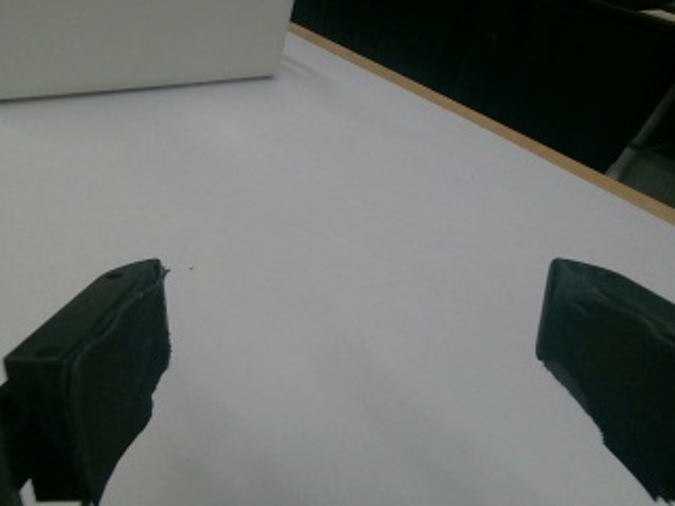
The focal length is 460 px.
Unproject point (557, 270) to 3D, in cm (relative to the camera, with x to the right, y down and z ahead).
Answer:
(4.4, 0.4, 9.5)

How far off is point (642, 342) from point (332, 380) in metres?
0.128

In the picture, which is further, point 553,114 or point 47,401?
point 553,114

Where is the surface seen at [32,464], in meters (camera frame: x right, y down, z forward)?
(-0.042, 0.029, 0.060)

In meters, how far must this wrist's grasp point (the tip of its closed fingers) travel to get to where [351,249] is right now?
0.142

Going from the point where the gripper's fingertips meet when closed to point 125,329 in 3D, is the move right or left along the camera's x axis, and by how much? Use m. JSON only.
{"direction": "left", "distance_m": 0.037}

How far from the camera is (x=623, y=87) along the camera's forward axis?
1.477 metres

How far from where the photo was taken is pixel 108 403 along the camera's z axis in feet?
0.222

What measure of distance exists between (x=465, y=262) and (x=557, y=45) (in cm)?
154.5

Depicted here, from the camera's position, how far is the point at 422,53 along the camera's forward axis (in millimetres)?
1528

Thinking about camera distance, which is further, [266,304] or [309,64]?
[309,64]

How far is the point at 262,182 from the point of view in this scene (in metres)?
0.286

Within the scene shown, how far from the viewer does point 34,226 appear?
0.687ft

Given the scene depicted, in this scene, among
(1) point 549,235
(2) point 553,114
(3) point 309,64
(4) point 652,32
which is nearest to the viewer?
(1) point 549,235

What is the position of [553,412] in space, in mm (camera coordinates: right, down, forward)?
(92, 68, 201)

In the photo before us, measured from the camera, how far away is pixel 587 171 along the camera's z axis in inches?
19.31

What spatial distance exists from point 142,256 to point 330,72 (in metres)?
0.343

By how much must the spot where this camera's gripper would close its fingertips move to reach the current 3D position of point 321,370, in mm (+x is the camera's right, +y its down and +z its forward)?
(-9, 41, 75)

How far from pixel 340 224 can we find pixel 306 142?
0.101 metres

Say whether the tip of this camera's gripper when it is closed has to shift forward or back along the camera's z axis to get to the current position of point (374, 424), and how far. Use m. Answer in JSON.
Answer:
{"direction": "forward", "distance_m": 0.062}

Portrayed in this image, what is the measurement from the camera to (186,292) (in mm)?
202

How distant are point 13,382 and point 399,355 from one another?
0.164 meters

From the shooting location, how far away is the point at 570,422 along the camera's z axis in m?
0.199

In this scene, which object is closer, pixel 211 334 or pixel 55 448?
pixel 55 448

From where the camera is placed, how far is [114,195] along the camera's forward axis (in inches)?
9.51

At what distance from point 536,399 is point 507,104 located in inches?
63.59

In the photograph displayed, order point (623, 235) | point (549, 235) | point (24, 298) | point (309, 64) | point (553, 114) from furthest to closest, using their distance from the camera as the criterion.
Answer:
point (553, 114) > point (309, 64) > point (623, 235) > point (549, 235) > point (24, 298)
